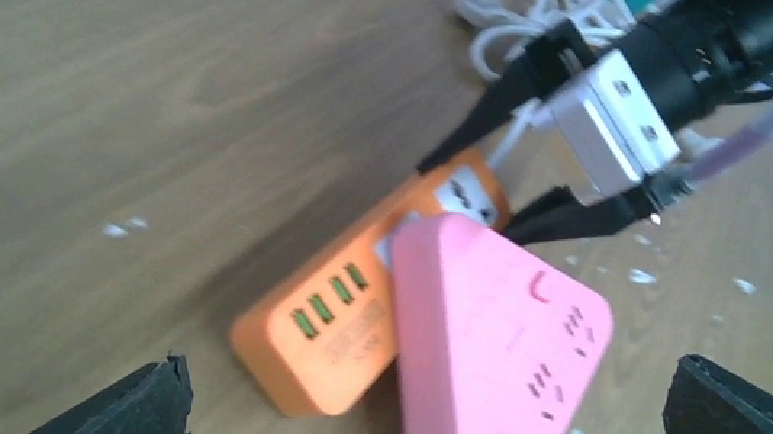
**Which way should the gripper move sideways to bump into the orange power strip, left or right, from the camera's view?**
left

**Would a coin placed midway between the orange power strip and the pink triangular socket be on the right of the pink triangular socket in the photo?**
no

